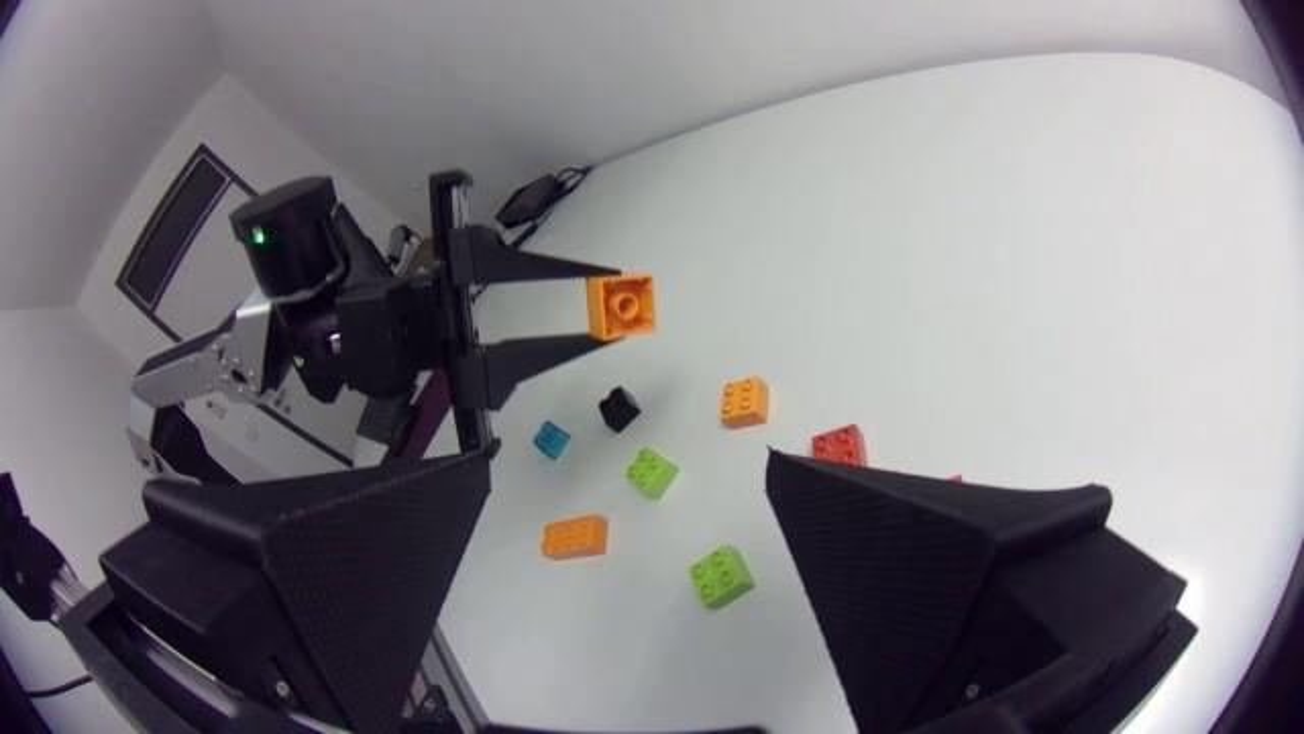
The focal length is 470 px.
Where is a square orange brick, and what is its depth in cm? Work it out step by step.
Position in the image: (622, 302)
Opposite edges: (589, 309), (652, 304)
Span in pixels = sqrt((652 - 589)**2 + (309 - 304)**2) = 63 px
Physical span ~ 3.5 cm
Depth = focal length * physical span / span in pixels = 470 * 3.5 / 63 = 26.1 cm
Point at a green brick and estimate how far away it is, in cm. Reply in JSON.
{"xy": [722, 578], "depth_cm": 26.1}
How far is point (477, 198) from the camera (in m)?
1.590
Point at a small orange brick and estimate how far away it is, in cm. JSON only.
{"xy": [573, 537], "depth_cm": 37.1}
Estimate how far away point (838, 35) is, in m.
0.482
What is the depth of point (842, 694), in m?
0.181
